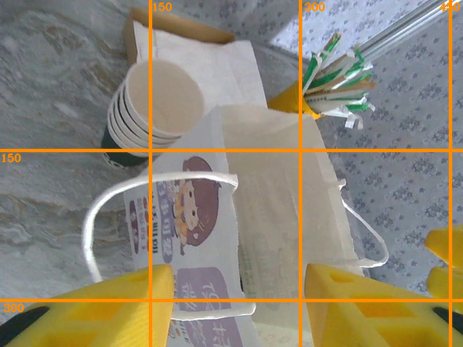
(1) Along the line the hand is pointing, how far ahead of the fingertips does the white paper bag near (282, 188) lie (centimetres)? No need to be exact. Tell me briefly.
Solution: Roughly 21 cm.
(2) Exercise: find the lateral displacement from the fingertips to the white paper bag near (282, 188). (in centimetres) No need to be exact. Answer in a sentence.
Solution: It's 5 cm right.
